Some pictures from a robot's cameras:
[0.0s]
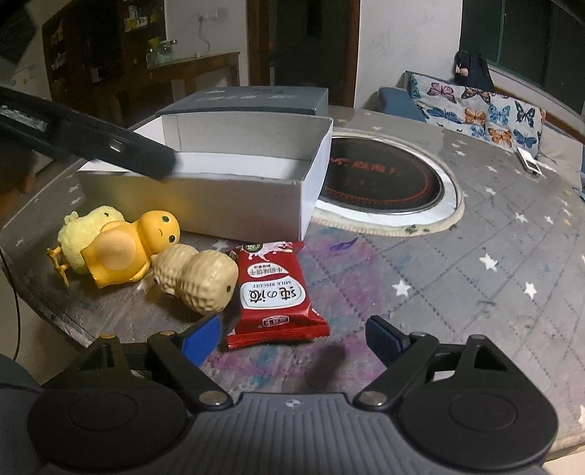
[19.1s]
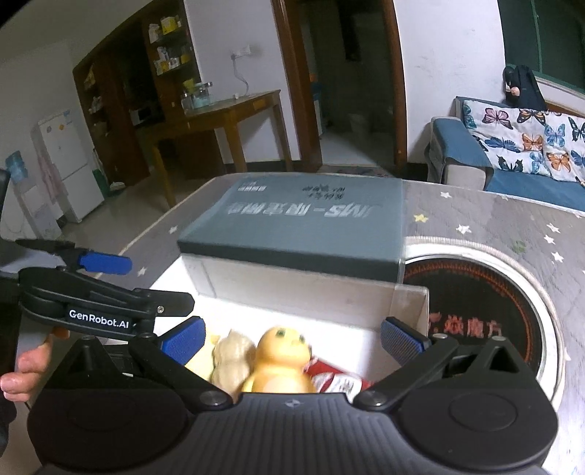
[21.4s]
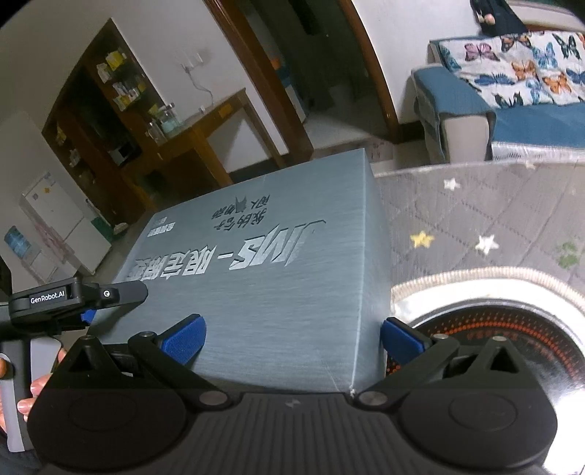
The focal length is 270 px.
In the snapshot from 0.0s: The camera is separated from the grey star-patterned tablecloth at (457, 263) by 9 in.
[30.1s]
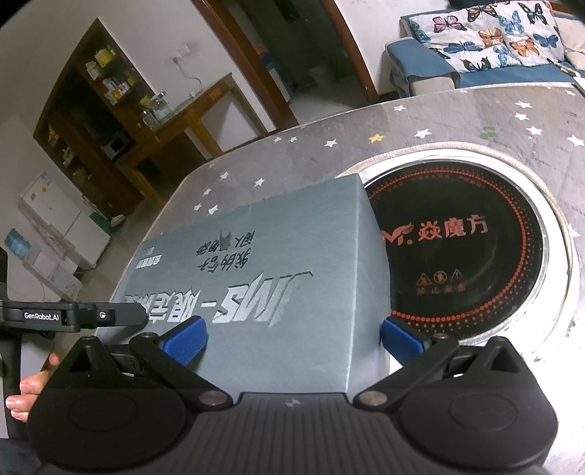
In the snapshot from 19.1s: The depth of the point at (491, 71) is 47 in.
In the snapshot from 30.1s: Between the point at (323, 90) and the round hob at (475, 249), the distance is 123 in.
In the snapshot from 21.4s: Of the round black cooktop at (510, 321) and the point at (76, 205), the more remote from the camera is the point at (76, 205).
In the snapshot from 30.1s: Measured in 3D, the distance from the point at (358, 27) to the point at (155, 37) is 60 in.
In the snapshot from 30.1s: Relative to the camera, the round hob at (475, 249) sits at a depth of 8 in.
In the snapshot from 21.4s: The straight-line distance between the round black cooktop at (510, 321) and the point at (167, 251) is 11 in.
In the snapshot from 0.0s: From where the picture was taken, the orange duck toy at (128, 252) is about 7 in away.
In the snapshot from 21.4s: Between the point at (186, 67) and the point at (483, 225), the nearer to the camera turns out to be the point at (483, 225).
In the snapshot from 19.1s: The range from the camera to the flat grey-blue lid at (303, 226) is 11 in.
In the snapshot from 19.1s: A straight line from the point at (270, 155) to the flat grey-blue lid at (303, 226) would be 81 in long.
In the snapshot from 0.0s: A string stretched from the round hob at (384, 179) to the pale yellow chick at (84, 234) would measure 13 in.
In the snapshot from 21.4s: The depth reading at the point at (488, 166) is 11 in.
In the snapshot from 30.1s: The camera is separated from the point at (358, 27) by 53 in.
